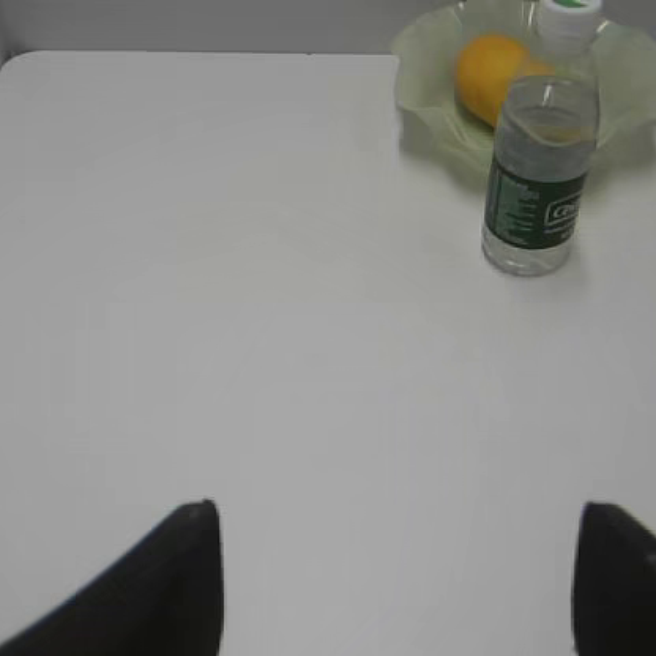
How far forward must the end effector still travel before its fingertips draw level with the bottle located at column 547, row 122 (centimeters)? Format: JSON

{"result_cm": 34.9}

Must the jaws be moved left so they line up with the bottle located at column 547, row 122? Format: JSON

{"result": false}

